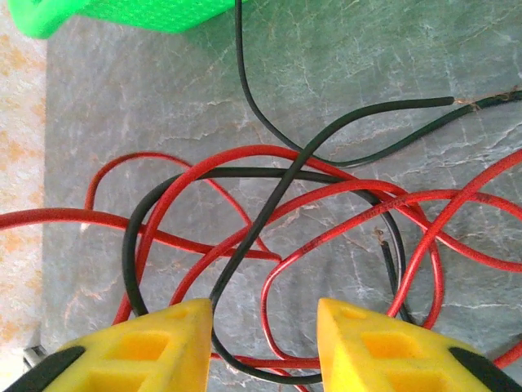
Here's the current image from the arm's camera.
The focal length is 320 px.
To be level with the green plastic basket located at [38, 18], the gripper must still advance 117 mm.
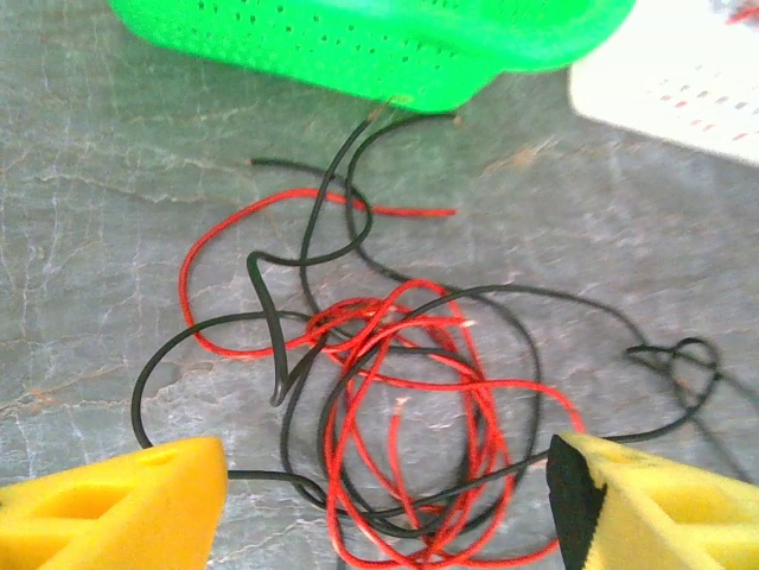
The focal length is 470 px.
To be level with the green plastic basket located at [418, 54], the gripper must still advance 151 mm.
